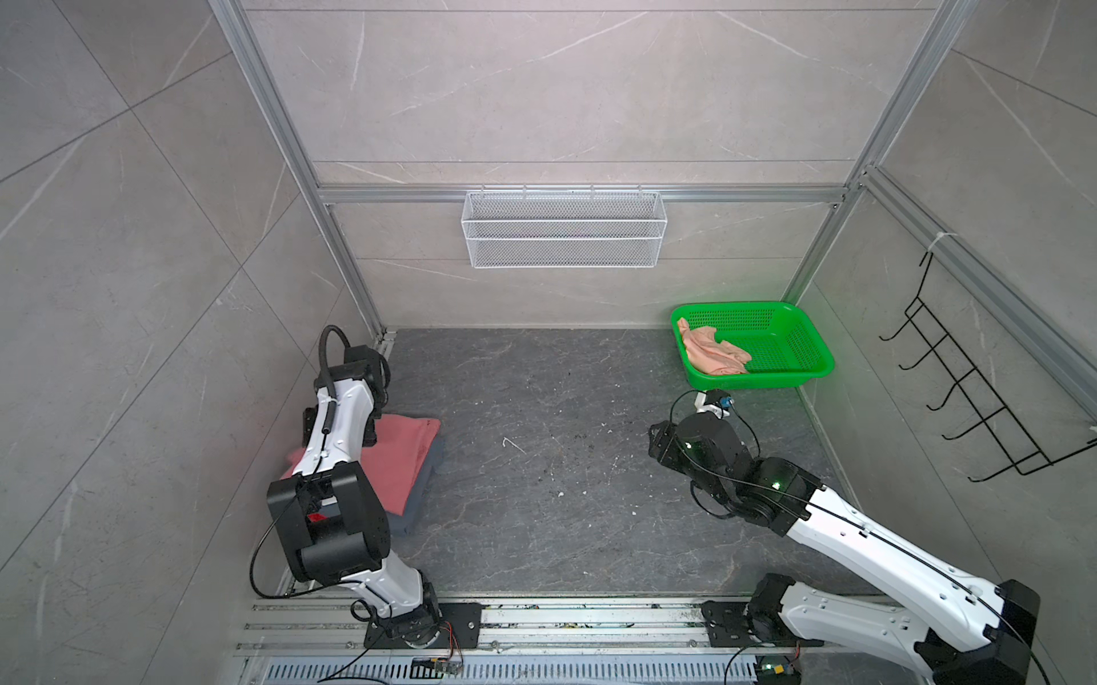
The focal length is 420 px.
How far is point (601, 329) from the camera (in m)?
1.228
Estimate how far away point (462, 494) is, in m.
0.911
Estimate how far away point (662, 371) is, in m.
1.133
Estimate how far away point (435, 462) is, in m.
0.935
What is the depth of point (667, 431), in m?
0.671
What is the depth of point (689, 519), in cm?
87.7
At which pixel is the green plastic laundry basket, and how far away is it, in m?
(727, 346), 1.154 m
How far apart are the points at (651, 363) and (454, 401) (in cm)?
54.0
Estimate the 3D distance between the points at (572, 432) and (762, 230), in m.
0.680
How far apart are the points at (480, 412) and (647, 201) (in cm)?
63.6
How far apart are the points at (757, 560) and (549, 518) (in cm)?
42.2
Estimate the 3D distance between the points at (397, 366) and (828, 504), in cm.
101.6
